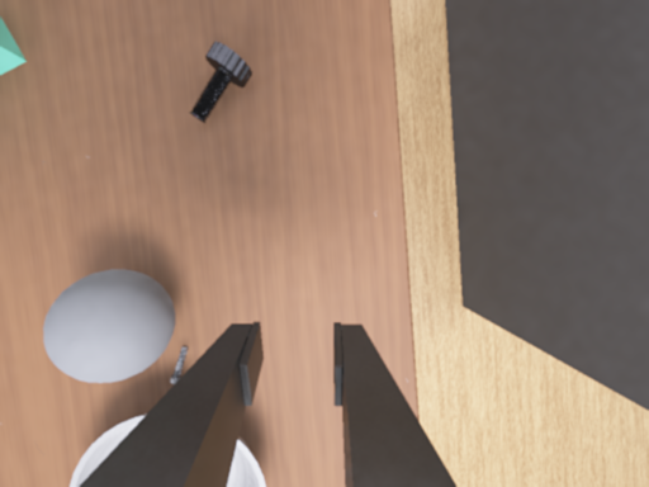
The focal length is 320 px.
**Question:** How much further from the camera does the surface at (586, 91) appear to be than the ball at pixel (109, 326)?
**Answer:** The gap is 12.1 inches.

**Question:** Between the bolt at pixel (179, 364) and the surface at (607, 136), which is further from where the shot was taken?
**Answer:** That would be the surface at (607, 136).

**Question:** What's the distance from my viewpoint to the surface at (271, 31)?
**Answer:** Roughly 7.3 inches from the viewpoint.

